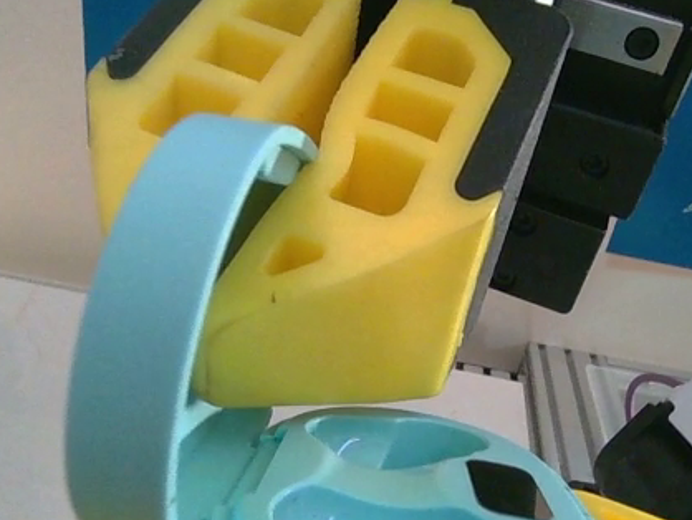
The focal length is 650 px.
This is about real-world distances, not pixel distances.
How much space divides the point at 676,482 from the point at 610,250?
34.4 centimetres

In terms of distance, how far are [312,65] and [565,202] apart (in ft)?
0.219

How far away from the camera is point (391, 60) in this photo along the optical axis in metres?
0.088

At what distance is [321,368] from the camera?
73 millimetres

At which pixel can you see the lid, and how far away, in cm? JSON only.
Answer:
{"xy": [144, 323], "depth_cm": 5.6}

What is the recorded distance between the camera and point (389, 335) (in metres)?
0.075

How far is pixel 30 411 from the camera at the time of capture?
0.529 m

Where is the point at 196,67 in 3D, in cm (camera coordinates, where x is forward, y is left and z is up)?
(9.0, 2.0, 2.6)

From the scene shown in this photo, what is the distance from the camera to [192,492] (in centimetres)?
6.5

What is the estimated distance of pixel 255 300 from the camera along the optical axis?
0.068 meters

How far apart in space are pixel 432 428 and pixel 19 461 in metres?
0.485

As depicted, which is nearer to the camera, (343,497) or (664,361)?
(343,497)

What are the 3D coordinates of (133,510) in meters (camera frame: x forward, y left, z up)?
(0.060, 0.019, -0.023)

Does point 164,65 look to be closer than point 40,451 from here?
Yes

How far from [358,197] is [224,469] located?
0.118 feet

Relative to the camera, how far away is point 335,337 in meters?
0.071

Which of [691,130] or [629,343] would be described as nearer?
[691,130]

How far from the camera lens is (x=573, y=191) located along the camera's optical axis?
13.0 cm
